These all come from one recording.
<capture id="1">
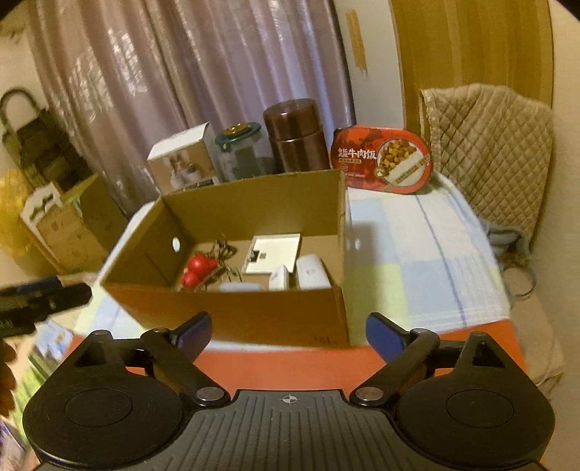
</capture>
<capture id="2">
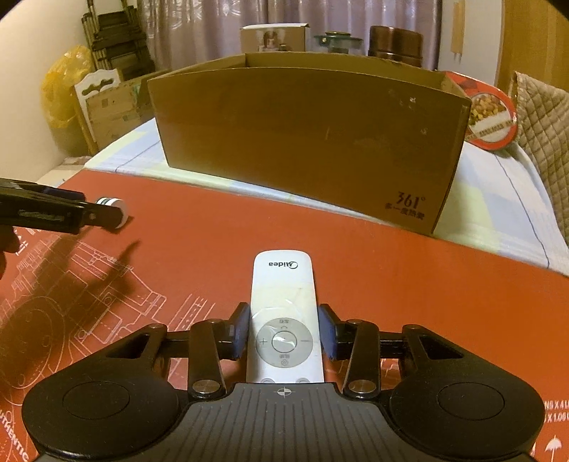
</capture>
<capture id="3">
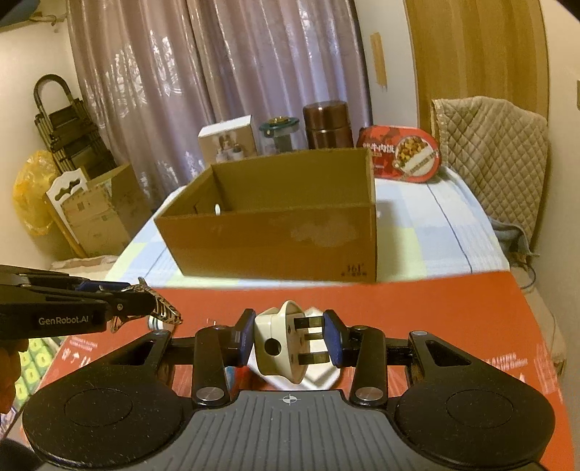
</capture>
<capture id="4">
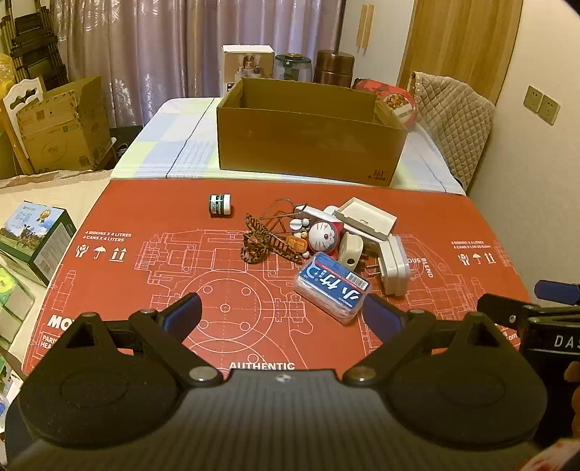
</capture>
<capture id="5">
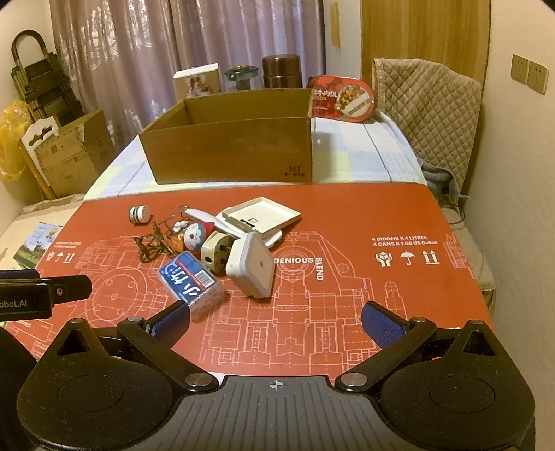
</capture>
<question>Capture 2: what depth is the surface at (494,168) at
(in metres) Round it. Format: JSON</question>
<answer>{"value_m": 0.33}</answer>
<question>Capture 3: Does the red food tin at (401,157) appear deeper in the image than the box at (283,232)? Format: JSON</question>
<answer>{"value": true}</answer>
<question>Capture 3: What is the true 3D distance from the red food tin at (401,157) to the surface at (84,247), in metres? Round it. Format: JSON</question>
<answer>{"value_m": 1.54}</answer>
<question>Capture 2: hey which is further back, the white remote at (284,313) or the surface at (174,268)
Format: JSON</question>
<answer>{"value": "surface at (174,268)"}</answer>
